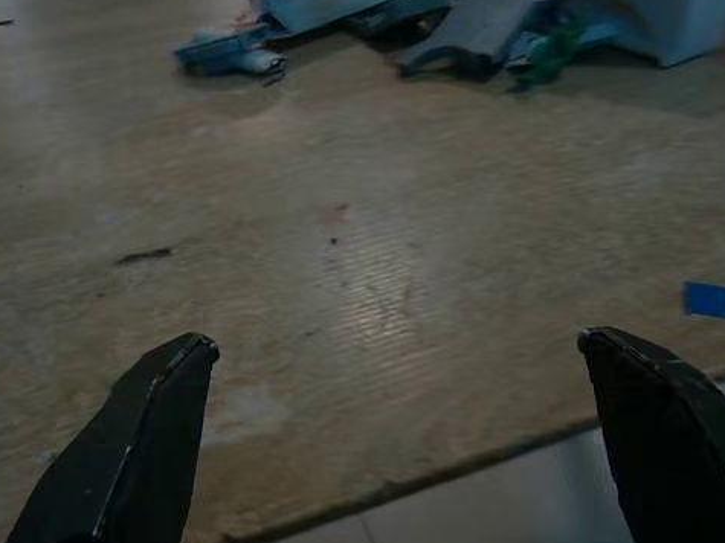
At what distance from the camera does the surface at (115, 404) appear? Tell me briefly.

Roughly 8.2 centimeters.

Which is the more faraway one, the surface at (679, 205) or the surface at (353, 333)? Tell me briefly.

The surface at (679, 205), by depth.

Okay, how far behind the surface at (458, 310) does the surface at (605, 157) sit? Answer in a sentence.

I'd say 6.7 centimeters.

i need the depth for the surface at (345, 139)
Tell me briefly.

29.6 centimeters from the camera.

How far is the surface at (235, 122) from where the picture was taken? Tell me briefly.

Around 31.8 centimeters.

